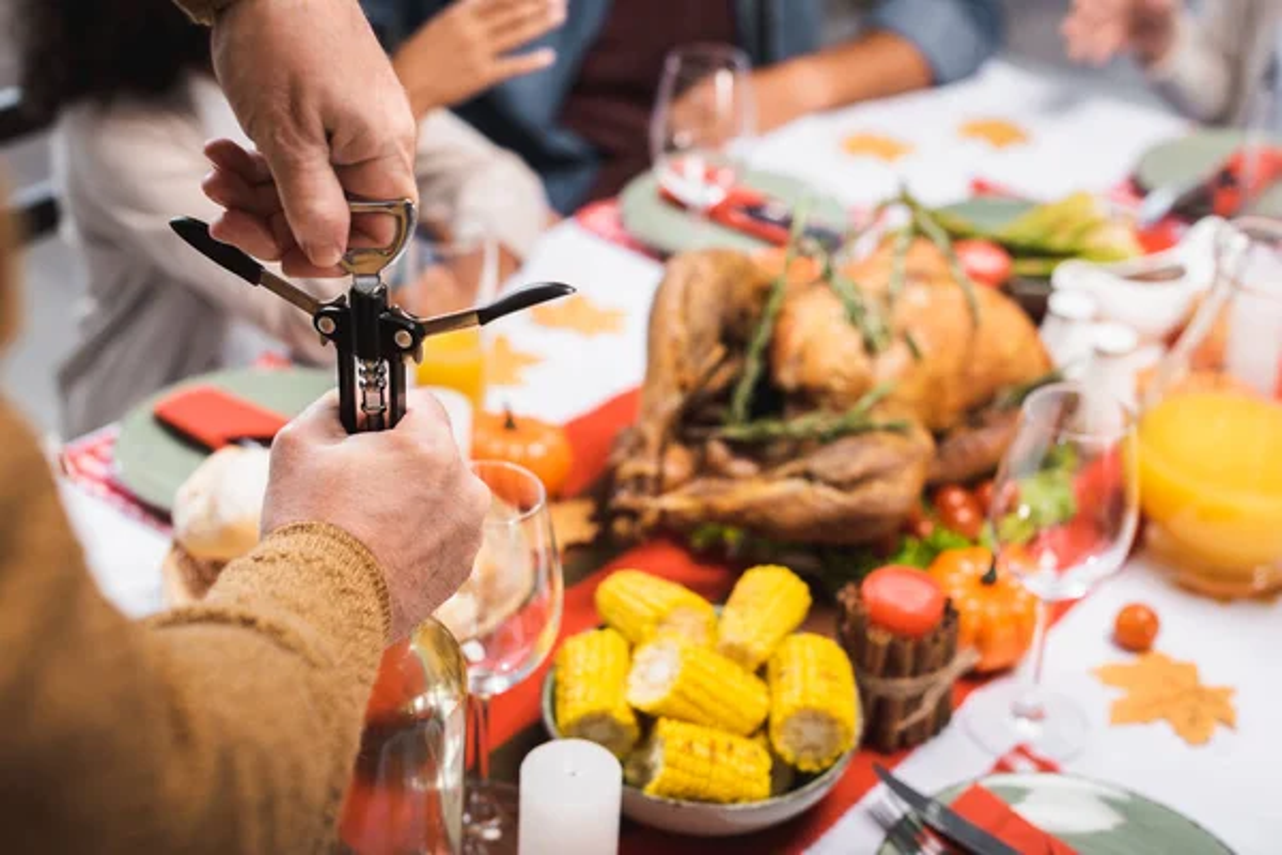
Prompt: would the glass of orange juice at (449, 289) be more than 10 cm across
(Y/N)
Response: N.

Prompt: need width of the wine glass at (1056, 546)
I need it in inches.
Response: 3.1

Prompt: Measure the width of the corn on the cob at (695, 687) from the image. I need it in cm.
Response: 4.1

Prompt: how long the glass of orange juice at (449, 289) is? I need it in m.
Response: 0.130

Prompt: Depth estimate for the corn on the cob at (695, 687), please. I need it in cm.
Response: 117.4

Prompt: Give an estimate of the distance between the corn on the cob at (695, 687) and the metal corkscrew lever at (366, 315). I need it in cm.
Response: 32.0

